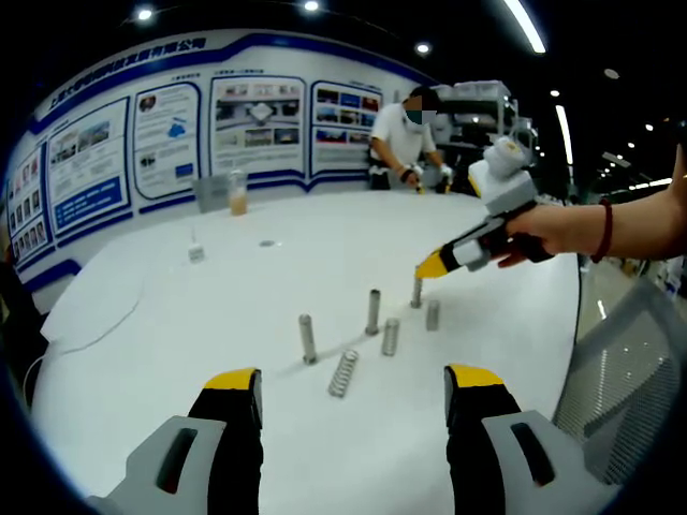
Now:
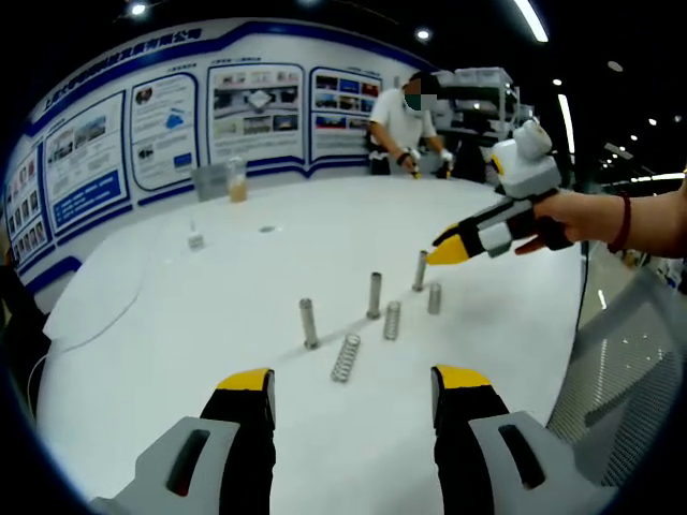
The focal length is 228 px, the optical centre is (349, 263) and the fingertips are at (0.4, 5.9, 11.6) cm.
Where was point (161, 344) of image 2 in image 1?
[159, 354]
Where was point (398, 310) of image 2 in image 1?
[397, 327]
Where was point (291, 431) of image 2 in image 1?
[288, 442]
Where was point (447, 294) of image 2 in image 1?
[445, 310]
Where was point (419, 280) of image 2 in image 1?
[416, 297]
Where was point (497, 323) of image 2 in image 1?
[495, 337]
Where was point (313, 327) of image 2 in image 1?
[312, 343]
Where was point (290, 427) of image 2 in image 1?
[287, 438]
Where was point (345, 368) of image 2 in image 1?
[342, 383]
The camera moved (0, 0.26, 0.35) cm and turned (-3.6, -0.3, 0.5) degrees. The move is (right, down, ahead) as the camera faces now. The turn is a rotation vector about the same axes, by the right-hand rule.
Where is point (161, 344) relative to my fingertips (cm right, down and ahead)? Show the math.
Same point in image 1: (159, 354)
Lens distortion: too large to triangulate
Estimated depth: about 19.6 cm
Right of the camera: about -23.1 cm
Down from the camera: about 10.1 cm
Offset = (right, down, depth) - fingertips = (-23.1, 10.1, 19.6) - (0.4, 5.9, 11.6) = (-23.5, 4.2, 8.0) cm
Would the fingertips close on that exact spot? no
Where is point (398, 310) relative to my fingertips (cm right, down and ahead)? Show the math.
Same point in image 1: (397, 327)
Lens distortion: small
Without the rotation = (397, 327) rotated by (3.6, 0.3, -0.5) degrees = (398, 311)
Shift in y = 311 - 310 = 1 px, too small to triangulate
Estimated depth: about 26.2 cm
Right of the camera: about 5.9 cm
Down from the camera: about 5.6 cm
Offset = (right, down, depth) - fingertips = (5.9, 5.6, 26.2) - (0.4, 5.9, 11.6) = (5.5, -0.3, 14.6) cm
Would the fingertips close on that exact spot? no
